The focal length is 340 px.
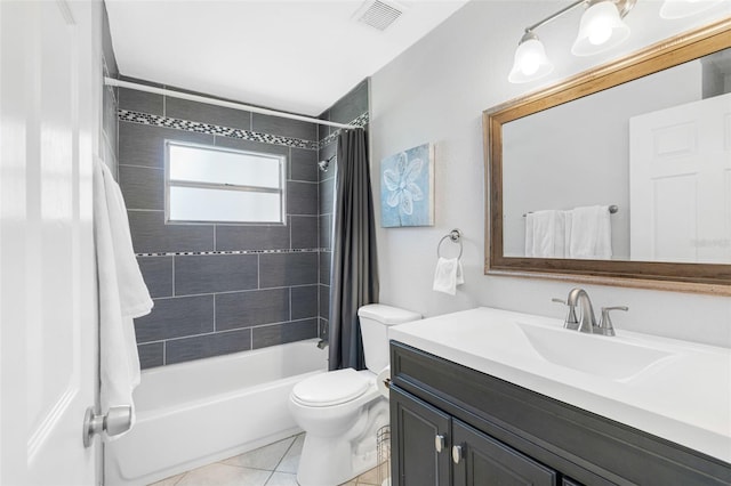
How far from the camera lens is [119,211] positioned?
1.21 m

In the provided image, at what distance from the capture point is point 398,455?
1256 mm

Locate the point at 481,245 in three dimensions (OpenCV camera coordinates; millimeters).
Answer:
(552, 14, 1617)

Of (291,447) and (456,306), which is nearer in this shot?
(456,306)

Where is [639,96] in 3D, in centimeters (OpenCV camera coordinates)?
(90, -48, 111)

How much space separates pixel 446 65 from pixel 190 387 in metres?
2.75

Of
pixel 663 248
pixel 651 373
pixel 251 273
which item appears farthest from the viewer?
pixel 251 273

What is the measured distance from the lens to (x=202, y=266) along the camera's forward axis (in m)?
2.62

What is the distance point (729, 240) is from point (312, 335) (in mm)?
2764

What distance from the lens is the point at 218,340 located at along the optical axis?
8.77 ft

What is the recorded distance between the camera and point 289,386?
2178mm

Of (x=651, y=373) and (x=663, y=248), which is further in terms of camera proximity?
(x=663, y=248)

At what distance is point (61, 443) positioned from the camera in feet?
1.72

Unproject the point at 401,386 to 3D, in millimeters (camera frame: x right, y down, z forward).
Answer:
(132, 528, 1251)

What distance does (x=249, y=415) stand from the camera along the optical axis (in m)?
2.05

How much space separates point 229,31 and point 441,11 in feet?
3.74

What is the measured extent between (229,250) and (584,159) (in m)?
2.43

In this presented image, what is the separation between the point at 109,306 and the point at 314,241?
210 centimetres

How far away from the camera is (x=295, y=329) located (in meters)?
3.00

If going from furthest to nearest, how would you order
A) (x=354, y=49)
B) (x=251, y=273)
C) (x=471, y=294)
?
(x=251, y=273), (x=354, y=49), (x=471, y=294)

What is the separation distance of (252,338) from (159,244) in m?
1.02

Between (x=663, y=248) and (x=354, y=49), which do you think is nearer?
(x=663, y=248)

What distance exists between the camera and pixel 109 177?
3.86 feet
